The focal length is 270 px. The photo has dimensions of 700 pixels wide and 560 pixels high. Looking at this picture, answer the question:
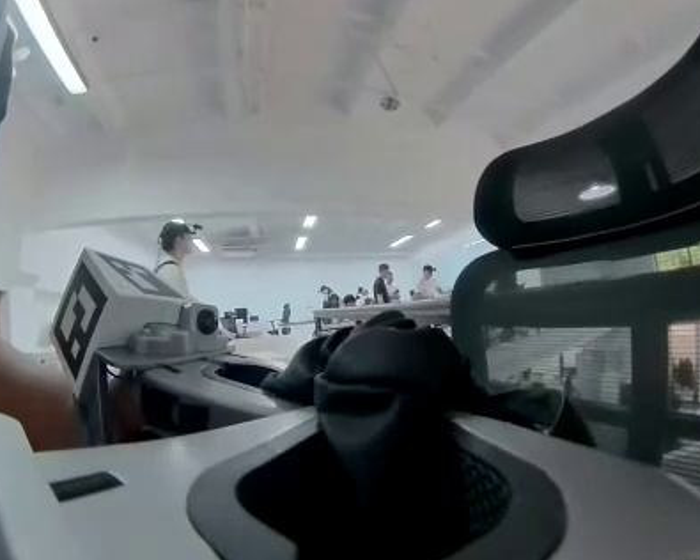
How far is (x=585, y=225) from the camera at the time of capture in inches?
8.45

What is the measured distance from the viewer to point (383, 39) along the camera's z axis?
218.2 cm

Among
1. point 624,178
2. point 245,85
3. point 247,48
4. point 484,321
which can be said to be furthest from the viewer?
point 245,85

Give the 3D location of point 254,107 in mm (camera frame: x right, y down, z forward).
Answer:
(-1186, -2044, 2820)

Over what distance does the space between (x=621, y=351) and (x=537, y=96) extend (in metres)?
4.51

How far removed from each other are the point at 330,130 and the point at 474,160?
2.47 metres

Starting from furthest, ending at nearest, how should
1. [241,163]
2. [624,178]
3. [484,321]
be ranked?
[241,163] → [484,321] → [624,178]

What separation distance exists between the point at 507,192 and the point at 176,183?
348.1 cm

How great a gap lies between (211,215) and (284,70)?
1.83 m

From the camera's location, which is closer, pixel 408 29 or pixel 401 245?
pixel 408 29

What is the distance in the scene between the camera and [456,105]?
3094 mm

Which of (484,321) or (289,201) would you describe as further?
(289,201)

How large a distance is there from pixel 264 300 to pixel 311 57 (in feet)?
19.93

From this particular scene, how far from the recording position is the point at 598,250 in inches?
8.16

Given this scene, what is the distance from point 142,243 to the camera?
5.05m

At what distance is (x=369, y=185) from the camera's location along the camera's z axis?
352.0cm

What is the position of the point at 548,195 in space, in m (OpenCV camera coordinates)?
(0.231, -0.100, 0.256)

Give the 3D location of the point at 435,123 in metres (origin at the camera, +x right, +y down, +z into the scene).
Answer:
(1.284, -2.471, 3.676)

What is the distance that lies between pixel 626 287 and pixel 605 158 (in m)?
0.14

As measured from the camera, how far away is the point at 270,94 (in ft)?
9.26

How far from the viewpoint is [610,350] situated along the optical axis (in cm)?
19.3

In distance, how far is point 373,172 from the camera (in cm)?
352.3

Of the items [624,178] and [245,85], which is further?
[245,85]
